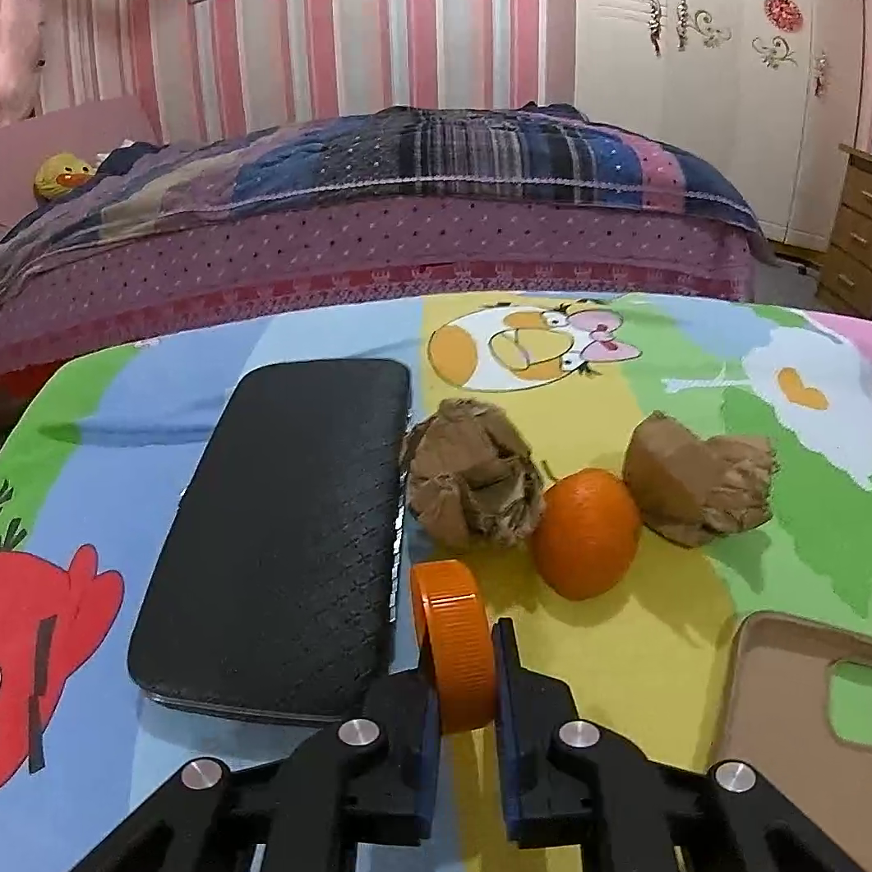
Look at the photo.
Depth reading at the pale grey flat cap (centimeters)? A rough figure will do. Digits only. Not in the image
is there an orange bottle cap here
Return a boolean. True
